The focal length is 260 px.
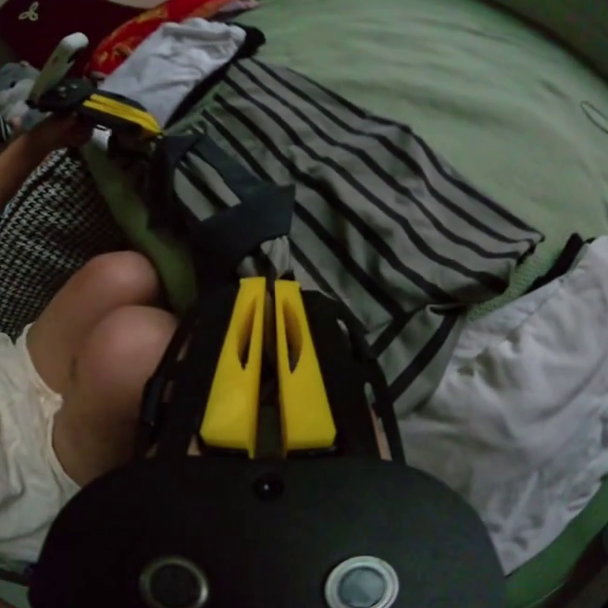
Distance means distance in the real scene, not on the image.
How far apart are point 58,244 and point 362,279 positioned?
1.217 meters

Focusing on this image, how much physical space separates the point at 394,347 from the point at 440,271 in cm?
9.5

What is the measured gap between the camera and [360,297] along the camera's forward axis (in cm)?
27.9

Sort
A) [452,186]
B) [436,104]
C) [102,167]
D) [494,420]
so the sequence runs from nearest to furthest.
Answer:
[494,420]
[452,186]
[436,104]
[102,167]

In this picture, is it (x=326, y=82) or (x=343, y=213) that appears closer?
(x=343, y=213)

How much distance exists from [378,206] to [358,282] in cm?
10.2

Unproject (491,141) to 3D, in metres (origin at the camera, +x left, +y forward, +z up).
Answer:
(-0.331, 0.324, 0.268)

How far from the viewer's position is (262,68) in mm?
395

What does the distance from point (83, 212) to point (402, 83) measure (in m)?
1.151

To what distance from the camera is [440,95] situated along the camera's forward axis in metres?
0.354

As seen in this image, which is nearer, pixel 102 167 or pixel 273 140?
pixel 273 140

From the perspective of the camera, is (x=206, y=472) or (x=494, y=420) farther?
(x=494, y=420)

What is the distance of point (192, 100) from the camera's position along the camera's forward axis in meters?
0.418

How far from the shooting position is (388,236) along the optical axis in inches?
11.28

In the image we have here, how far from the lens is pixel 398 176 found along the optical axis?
12.05 inches

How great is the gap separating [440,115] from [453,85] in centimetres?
12.2

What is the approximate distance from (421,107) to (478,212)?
0.249 metres

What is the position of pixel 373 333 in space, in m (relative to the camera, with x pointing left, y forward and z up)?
(-0.072, 0.263, -0.031)

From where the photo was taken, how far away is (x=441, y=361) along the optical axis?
0.231 meters

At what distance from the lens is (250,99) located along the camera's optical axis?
1.251ft

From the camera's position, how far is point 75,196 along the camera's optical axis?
2.264 feet

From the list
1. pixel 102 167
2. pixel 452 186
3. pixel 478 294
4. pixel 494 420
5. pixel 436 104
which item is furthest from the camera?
pixel 102 167

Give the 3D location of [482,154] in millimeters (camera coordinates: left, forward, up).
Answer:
(-298, 323, 235)
